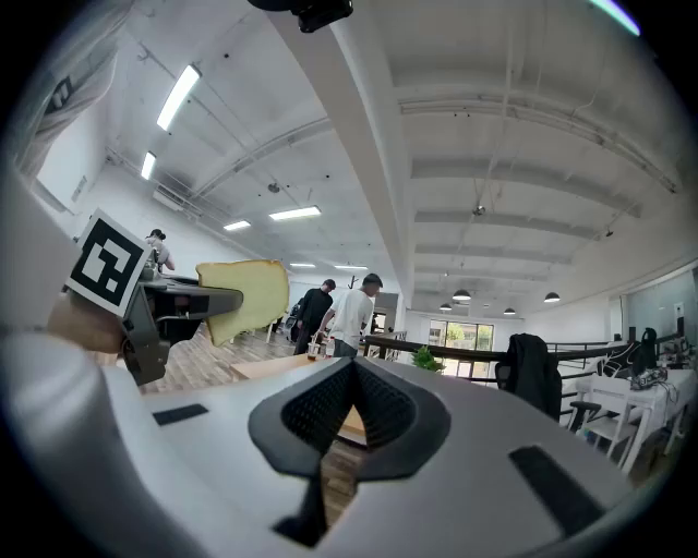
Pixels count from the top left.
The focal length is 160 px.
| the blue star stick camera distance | no blue star stick in view |
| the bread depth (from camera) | 0.20m |
